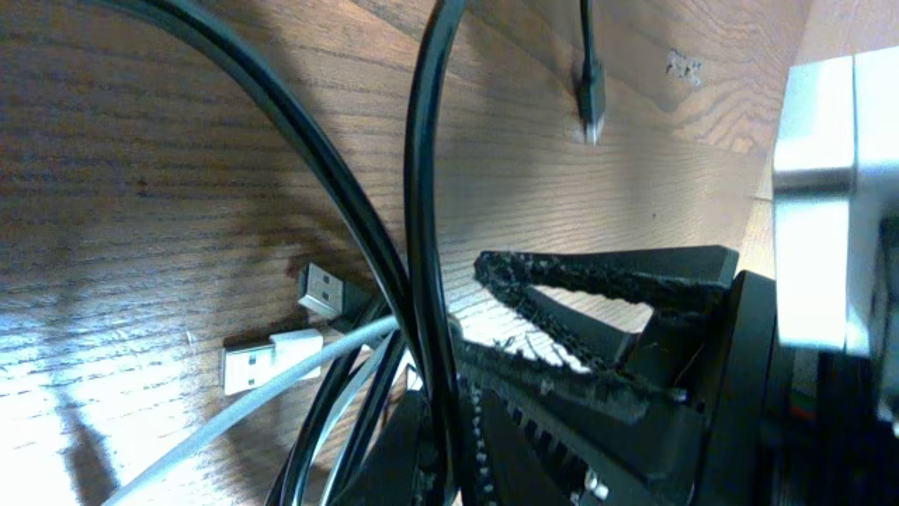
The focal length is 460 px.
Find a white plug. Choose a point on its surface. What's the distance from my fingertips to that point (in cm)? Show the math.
Where the fingertips would meet: pixel (447, 414), depth ≈ 9.5 cm
White plug: pixel (257, 363), depth ≈ 12.5 cm
Forward = object depth - fingertip depth = 12.5 - 9.5 = 3.0 cm
Right of the fingertips ≈ -5.3 cm
Down from the fingertips ≈ -0.3 cm
Distance = √(forward² + right² + down²) = √(3.0² + (-5.3)² + (-0.3)²) = 6.1 cm
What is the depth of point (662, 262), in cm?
13.1
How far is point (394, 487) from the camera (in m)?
0.06
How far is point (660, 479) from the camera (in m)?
0.09
